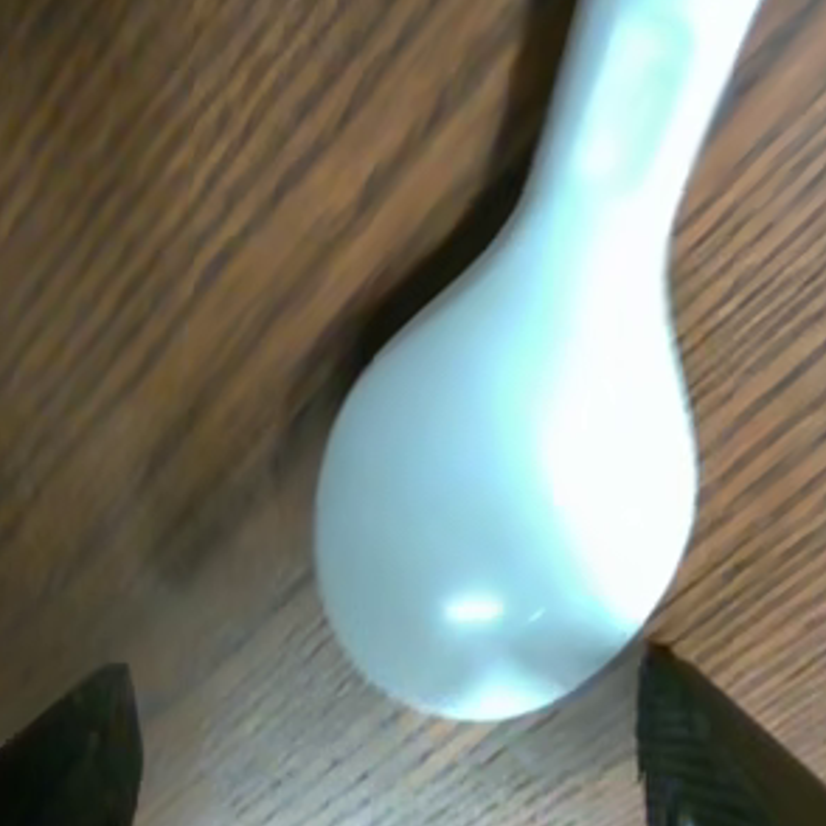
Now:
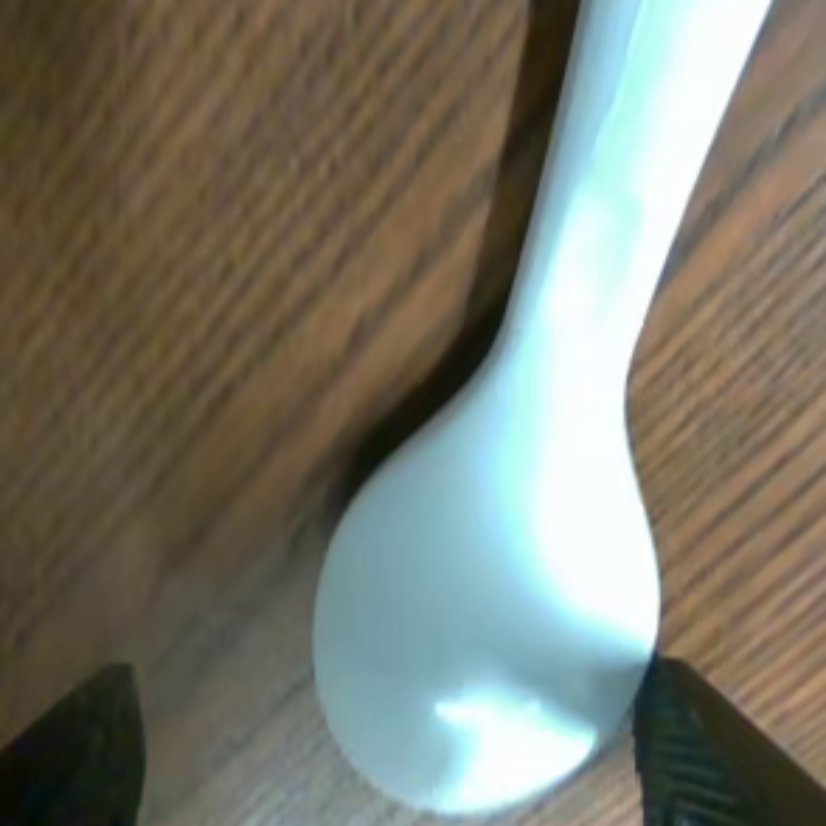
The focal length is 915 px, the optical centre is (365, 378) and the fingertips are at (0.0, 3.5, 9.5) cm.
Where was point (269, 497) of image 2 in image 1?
[269, 375]
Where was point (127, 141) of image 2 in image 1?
out of view
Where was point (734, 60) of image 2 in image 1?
out of view
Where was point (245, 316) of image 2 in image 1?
[245, 170]
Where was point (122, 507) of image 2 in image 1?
[110, 385]
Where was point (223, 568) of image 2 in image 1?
[218, 453]
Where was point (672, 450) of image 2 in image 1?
[715, 324]
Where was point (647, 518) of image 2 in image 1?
[685, 399]
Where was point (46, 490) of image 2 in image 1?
[29, 369]
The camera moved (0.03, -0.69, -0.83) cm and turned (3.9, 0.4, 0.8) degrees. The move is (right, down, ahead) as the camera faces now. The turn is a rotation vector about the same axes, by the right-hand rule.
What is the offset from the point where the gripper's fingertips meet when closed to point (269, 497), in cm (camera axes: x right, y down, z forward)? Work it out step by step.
In image 1: (269, 375)
Lens distortion: small
Without the rotation = (269, 375) rotated by (-3.9, -0.4, -0.8) degrees = (263, 439)
Disparity in y = 439 - 497 = -58 px
Pixels from centre = 439 - 378 = 61 px
Depth = (focal length * move down - pixels from centre * move ahead) / disparity = (915 * (-0.69) - 61 * (-0.83)) / (-58) = (-631.35 - (-50.63)) / (-58) = -580.72 / (-58) = 10.0 cm
Right of the camera = (x - centre x) * depth / focal length = (269 - 365) * 10.0 / 915 = -1.0 cm
Down from the camera = (y - centre y) * depth / focal length = (497 - 378) * 10.0 / 915 = 1.3 cm
Offset = (right, down, depth) - fingertips = (-1.0, 1.3, 10.0) - (0.0, 3.5, 9.5) = (-1.0, -2.2, 0.5) cm
If I closed now, would that point be between the fingertips? maybe
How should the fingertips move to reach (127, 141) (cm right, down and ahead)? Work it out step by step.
In image 1: out of view, so can't triangulate
Depth by eye ~ 9.2 cm
Right of the camera = (x - centre x) * depth / focal length = (127 - 365) * 9.2 / 915 = -2.4 cm
Down from the camera = (y - centre y) * depth / focal length = (141 - 378) * 9.2 / 915 = -2.4 cm
Offset = (right, down, depth) - fingertips = (-2.4, -2.4, 9.2) - (0.0, 3.5, 9.5) = (-2.4, -5.9, -0.3) cm
If I closed now, would that point be between the fingertips? no
